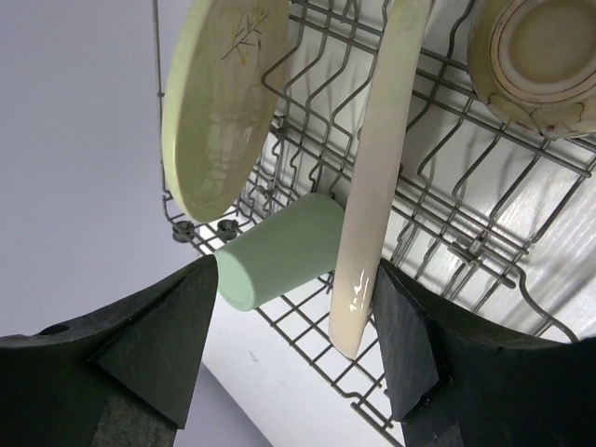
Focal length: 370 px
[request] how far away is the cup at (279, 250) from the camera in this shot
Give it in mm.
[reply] ~325 mm
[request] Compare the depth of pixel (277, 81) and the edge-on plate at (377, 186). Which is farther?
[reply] pixel (277, 81)
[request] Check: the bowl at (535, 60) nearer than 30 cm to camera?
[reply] yep
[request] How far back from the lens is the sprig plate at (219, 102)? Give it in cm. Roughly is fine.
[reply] ~27 cm
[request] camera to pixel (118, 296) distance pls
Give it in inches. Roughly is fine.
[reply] ~24 in
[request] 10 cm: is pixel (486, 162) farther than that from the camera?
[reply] yep
